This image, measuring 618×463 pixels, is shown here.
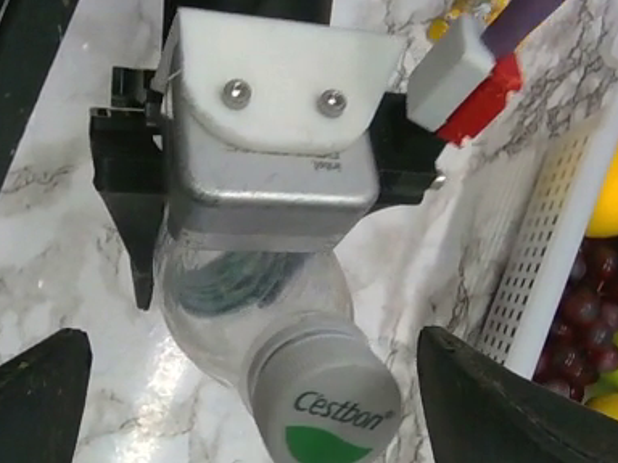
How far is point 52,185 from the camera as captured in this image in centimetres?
36.9

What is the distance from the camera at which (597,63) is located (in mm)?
465

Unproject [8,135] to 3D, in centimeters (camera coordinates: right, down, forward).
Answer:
(-17.7, -5.6, 36.6)

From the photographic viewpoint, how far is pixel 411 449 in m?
0.443

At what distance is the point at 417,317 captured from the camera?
439 millimetres

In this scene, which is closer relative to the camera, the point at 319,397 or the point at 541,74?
the point at 319,397

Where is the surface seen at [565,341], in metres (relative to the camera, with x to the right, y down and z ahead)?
(0.156, 0.067, 0.389)

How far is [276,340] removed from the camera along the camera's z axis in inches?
5.67

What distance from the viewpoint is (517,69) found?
0.125m

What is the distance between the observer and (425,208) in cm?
43.5

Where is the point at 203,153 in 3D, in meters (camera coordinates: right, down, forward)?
(-0.020, -0.015, 0.121)

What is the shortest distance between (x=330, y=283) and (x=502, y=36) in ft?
0.244

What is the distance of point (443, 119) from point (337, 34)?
0.099 feet

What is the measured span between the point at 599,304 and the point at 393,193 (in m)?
0.298

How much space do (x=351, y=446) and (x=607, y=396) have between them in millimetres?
336

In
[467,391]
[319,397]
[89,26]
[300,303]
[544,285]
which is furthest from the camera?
[89,26]

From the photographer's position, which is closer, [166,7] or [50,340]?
[50,340]

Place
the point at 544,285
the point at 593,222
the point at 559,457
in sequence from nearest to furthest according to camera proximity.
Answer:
1. the point at 559,457
2. the point at 544,285
3. the point at 593,222

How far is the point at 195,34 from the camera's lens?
12.7 cm

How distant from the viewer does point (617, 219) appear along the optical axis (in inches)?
15.81

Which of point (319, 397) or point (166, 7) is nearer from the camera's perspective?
point (319, 397)

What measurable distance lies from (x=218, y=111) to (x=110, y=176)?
0.201ft

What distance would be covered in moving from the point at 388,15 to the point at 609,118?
0.153 meters
